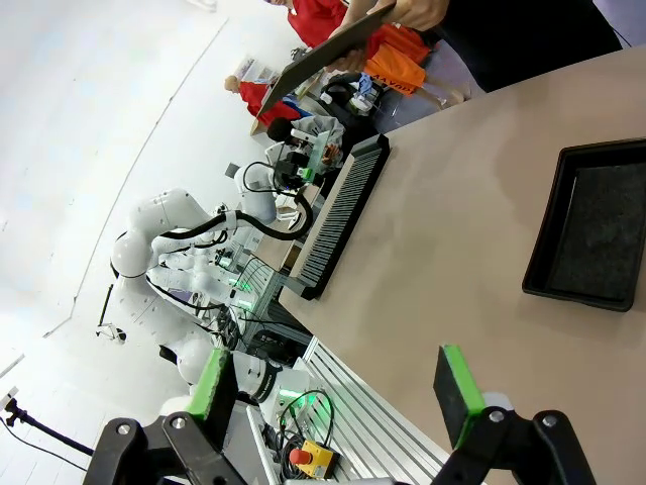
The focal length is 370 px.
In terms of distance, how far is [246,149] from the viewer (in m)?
5.148

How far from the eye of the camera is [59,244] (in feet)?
14.056

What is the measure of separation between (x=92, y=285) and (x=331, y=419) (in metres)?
5.020

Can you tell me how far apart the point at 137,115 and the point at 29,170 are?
1.871 m

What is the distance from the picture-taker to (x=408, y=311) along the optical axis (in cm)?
57.0

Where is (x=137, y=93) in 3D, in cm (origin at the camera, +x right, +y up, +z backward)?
(-273.4, 229.7, -447.8)

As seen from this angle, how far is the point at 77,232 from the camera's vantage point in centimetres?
438.6

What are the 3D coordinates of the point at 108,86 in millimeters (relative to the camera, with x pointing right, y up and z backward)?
(-3175, 2411, -4285)

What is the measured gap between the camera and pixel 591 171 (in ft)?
1.119

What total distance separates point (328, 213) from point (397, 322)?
563mm

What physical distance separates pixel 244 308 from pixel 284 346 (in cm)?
69.3

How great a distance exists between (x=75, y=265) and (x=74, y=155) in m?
1.601

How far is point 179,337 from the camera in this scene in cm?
91.8

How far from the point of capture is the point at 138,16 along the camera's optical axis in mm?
4270

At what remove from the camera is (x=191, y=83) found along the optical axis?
4747 mm

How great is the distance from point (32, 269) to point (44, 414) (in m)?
2.761

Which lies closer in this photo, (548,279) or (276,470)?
(548,279)

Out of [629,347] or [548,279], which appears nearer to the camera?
[629,347]

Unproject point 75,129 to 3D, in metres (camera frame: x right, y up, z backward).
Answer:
(-3.619, 1.750, -4.184)

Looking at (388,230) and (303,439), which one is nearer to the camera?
(388,230)

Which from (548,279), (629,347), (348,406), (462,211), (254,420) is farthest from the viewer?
(254,420)

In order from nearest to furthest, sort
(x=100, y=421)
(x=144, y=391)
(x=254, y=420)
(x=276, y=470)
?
1. (x=276, y=470)
2. (x=254, y=420)
3. (x=100, y=421)
4. (x=144, y=391)

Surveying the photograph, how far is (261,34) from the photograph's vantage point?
195.47 inches
